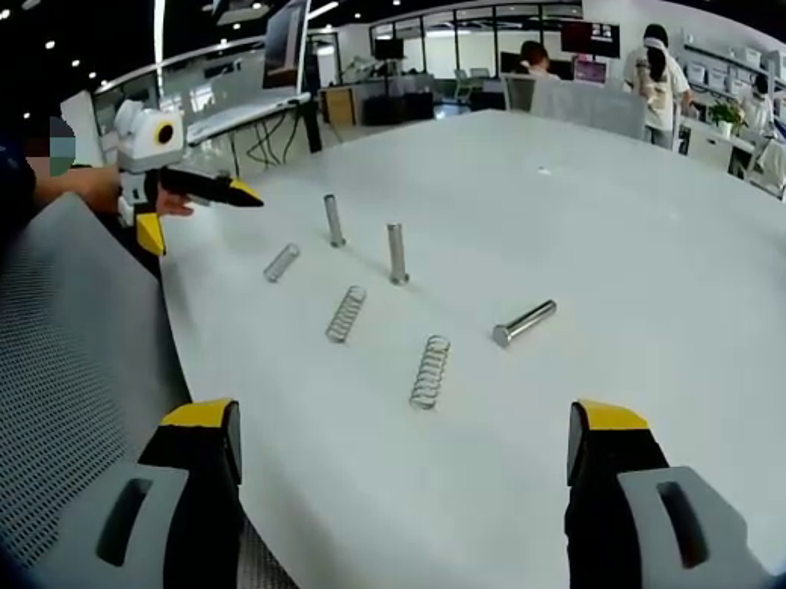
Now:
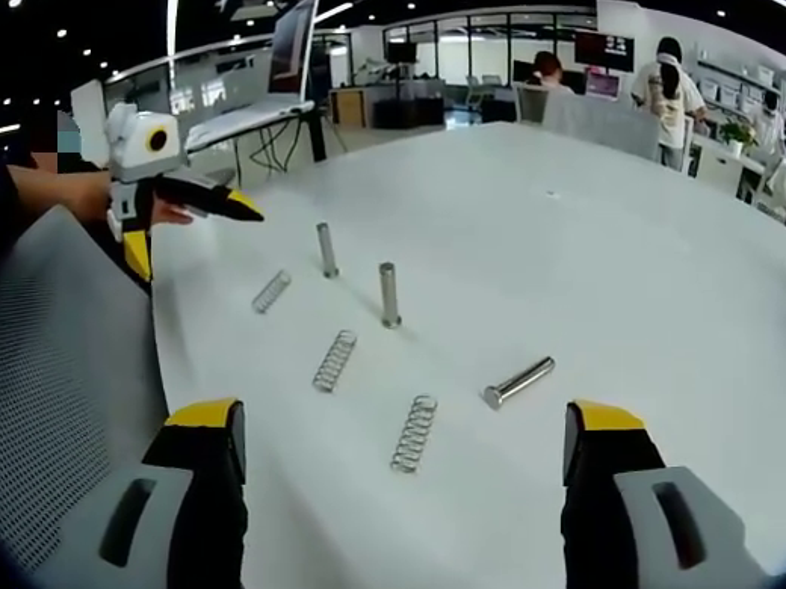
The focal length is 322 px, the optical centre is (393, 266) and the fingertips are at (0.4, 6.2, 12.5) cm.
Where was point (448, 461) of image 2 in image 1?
[463, 397]
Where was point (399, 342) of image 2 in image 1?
[407, 295]
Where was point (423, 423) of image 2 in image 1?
[438, 363]
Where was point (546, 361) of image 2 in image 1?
[548, 303]
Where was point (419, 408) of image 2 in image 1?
[432, 349]
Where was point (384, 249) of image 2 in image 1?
[388, 221]
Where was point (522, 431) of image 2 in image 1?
[530, 369]
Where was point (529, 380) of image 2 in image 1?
[534, 320]
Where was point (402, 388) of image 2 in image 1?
[414, 333]
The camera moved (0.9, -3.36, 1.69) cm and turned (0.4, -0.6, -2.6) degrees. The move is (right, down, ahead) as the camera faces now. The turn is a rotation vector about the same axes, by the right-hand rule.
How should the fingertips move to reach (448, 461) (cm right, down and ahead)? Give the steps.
Same point in image 1: (463, 397)
Lens distortion: too large to triangulate
Depth: about 16.6 cm
Right of the camera: about 3.3 cm
Down from the camera: about 11.8 cm
From the fingertips = (right, down, depth) - fingertips = (3.3, 11.8, 16.6) - (0.4, 6.2, 12.5) = (2.9, 5.6, 4.1) cm
Would the fingertips close on that exact spot? no
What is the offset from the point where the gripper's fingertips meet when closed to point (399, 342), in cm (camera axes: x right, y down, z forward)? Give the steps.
Same point in image 1: (407, 295)
Lens distortion: small
With the camera's turn undone = (407, 295) rotated by (-0.4, 0.6, 2.6) degrees = (409, 298)
Parallax in y = 298 - 342 = -44 px
Pixels from centre = 298 - 266 = 32 px
Depth = (focal length * move down - pixels from centre * move ahead) / parallax = (322 * (-3.36) - 32 * 1.69) / (-44) = (-1081.92 - 54.08) / (-44) = -1136 / (-44) = 25.8 cm
Right of the camera = (x - centre x) * depth / focal length = (399 - 393) * 25.8 / 322 = 0.5 cm
Down from the camera = (y - centre y) * depth / focal length = (342 - 266) * 25.8 / 322 = 6.1 cm
From the fingertips = (right, down, depth) - fingertips = (0.5, 6.1, 25.8) - (0.4, 6.2, 12.5) = (0.1, -0.1, 13.3) cm
Would the fingertips close on that exact spot? no
